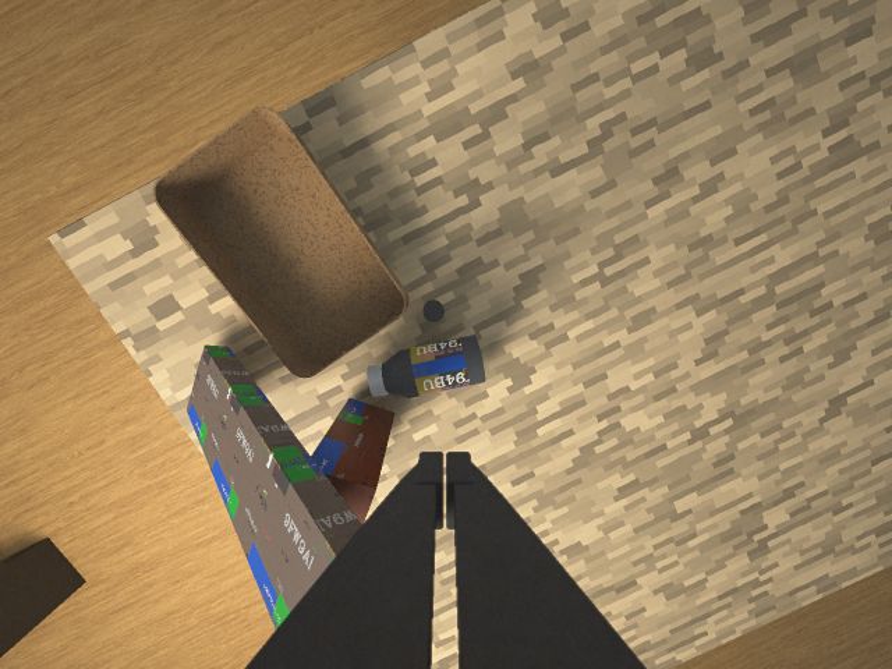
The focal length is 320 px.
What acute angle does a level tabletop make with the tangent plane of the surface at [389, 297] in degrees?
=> Approximately 0°
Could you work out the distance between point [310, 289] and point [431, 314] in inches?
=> Approximately 4.6 inches
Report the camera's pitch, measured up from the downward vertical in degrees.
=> Approximately 10°
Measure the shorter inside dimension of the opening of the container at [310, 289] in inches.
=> Approximately 4.5 inches
